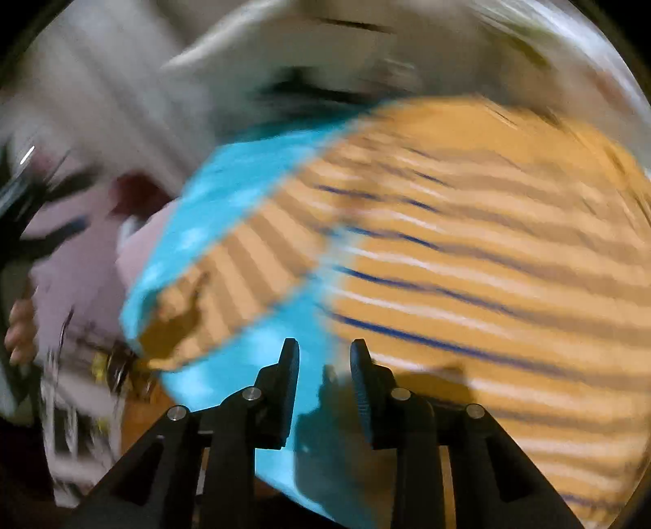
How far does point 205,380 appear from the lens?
123 millimetres

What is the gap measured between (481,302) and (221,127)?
0.50 metres

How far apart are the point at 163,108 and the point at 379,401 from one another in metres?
0.63

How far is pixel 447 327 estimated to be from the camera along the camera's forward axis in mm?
99

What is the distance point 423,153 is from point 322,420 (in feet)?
0.60

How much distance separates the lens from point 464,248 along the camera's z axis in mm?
115

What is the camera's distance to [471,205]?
0.13 meters

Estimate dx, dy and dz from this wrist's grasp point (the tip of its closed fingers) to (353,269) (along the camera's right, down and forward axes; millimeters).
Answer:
(15, -41, 1)

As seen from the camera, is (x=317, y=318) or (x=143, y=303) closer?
(x=317, y=318)

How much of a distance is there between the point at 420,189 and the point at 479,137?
0.296 ft

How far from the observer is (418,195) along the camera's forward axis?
0.14 metres

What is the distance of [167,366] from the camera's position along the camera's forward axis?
0.441 feet

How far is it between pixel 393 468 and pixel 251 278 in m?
0.13

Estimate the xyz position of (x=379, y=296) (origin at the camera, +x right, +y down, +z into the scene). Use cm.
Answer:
(2.8, 0.9, 11.8)

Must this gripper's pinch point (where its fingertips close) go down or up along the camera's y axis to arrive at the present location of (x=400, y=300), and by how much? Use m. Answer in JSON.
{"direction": "up", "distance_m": 0.026}

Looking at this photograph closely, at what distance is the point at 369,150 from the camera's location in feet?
0.58

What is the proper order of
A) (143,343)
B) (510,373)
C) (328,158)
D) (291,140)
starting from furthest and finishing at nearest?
1. (291,140)
2. (328,158)
3. (143,343)
4. (510,373)

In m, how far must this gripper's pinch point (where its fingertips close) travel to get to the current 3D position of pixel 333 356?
0.02

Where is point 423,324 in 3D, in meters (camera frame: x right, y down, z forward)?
(0.045, 0.021, 0.104)

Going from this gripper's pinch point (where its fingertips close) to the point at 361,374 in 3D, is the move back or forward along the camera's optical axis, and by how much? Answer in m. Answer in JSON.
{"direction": "back", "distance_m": 0.042}

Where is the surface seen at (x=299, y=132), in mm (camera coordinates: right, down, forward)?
(-25, -160, 243)

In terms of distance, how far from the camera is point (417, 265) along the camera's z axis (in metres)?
0.12

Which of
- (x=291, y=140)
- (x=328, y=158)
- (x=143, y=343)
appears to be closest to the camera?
(x=143, y=343)

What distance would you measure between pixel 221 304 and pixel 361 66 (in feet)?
1.31

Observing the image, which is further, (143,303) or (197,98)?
(197,98)

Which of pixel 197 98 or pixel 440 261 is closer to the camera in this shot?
pixel 440 261

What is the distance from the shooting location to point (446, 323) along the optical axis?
0.10m
